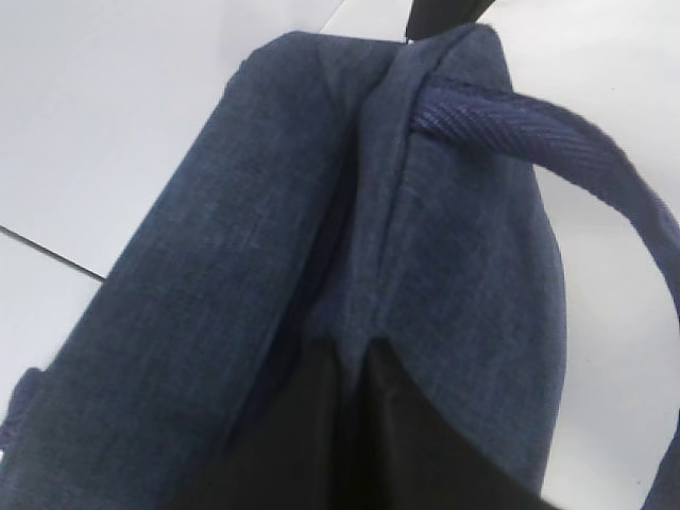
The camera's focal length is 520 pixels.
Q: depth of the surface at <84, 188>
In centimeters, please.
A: Around 37.1 centimeters.
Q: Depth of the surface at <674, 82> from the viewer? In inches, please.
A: Approximately 13.0 inches.
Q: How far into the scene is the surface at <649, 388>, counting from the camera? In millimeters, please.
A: Maybe 263 millimeters.
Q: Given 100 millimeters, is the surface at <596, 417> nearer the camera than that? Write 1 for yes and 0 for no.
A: 0
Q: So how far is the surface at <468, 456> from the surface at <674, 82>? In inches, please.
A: My estimate is 13.5 inches.
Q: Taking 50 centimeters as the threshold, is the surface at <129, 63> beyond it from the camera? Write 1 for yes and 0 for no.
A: 0
